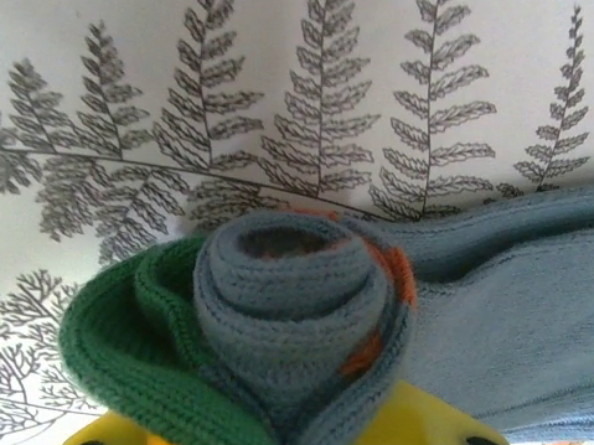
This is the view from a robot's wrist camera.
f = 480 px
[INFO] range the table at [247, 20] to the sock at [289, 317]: 4.5 centimeters
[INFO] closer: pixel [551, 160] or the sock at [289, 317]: the sock at [289, 317]
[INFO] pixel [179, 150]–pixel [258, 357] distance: 3.7 centimeters
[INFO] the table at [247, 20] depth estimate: 7.2 centimeters
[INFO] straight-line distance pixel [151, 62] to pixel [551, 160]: 8.3 centimeters
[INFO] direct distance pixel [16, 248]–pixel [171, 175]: 3.0 centimeters
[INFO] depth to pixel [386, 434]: 7.3 centimeters
